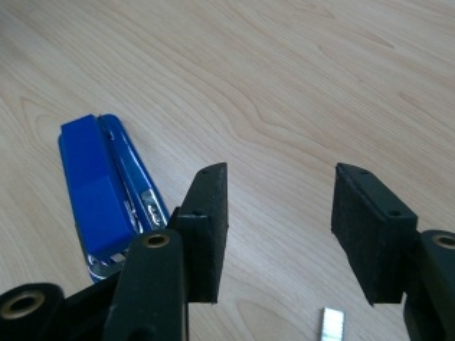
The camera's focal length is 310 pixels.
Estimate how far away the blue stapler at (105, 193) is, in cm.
18.9
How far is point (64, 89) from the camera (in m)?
0.278
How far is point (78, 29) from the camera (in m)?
0.321
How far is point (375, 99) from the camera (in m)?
0.273
